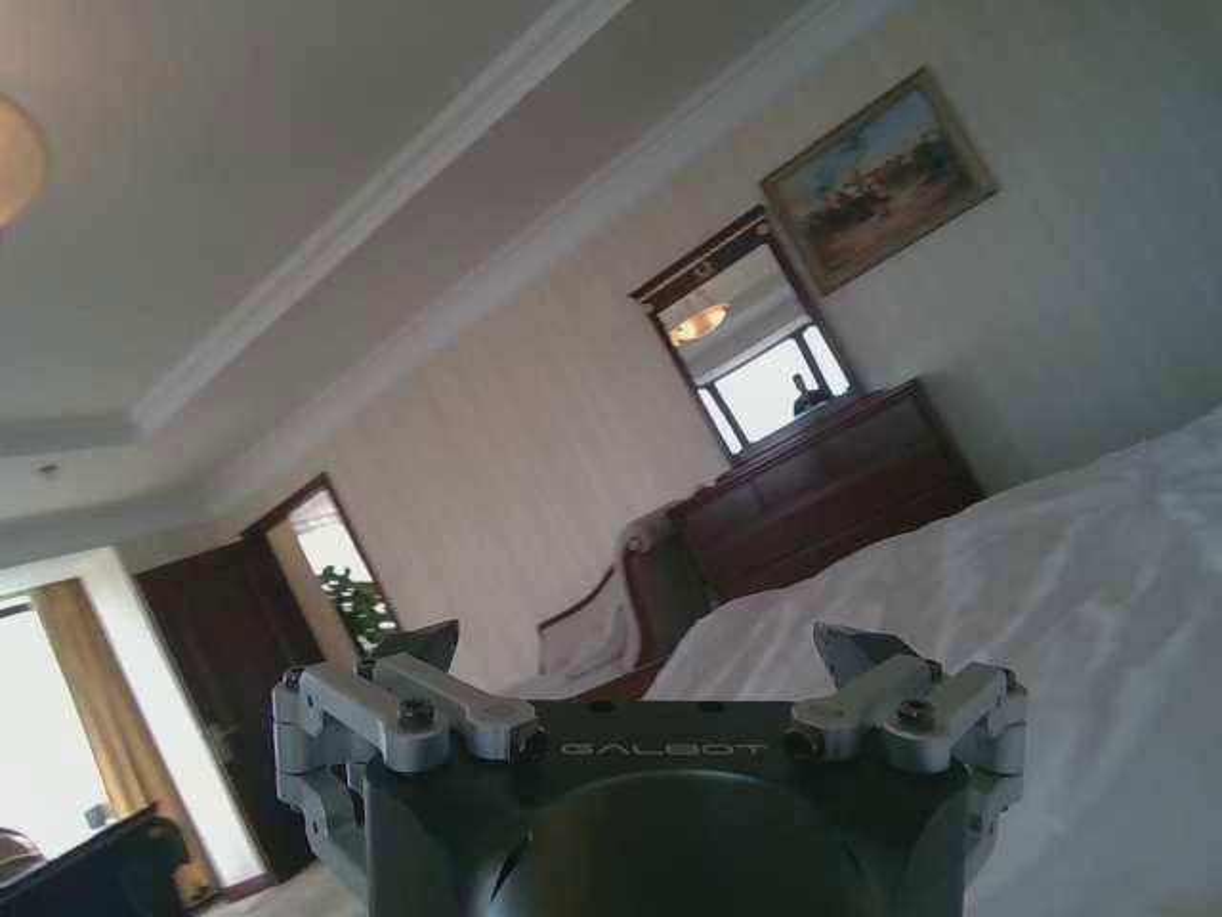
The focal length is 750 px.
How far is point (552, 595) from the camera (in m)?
4.033
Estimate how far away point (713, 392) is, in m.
3.525
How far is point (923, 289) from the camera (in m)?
3.138
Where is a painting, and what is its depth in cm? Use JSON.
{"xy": [877, 176], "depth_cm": 314.6}
